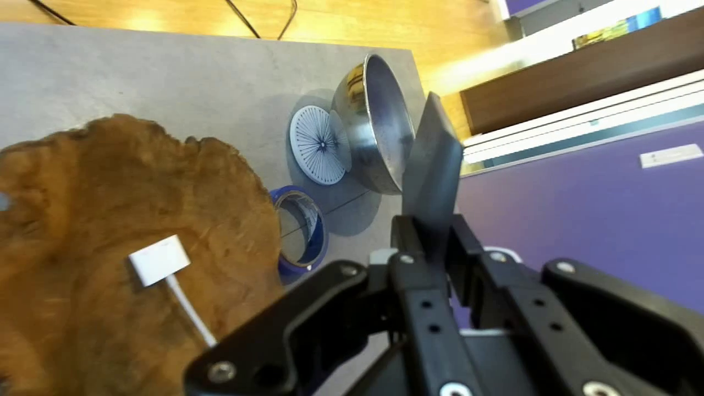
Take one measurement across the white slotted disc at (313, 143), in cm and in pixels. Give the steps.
Real size ~ 10.0 cm
Edges: (302, 108), (327, 185)
Size in pixels = sqrt((327 - 302)**2 + (185 - 108)**2) = 81 px
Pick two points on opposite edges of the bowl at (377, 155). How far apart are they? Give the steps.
Real size ~ 16.1 cm
Edges: (356, 66), (388, 194)
Size in pixels = sqrt((388 - 356)**2 + (194 - 66)**2) = 132 px
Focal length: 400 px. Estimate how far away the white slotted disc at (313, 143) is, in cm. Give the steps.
Distance = focal length * real size / size in pixels = 400 * 10.0 / 81 = 49.4 cm
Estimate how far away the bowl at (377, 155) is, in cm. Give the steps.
Distance = focal length * real size / size in pixels = 400 * 16.1 / 132 = 48.8 cm
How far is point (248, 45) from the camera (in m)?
0.439
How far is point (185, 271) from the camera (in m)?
0.323
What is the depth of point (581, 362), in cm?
7.7
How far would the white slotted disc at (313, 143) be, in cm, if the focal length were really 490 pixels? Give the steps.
Distance = focal length * real size / size in pixels = 490 * 10.0 / 81 = 60.5 cm
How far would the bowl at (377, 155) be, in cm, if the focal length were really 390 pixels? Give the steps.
Distance = focal length * real size / size in pixels = 390 * 16.1 / 132 = 47.6 cm
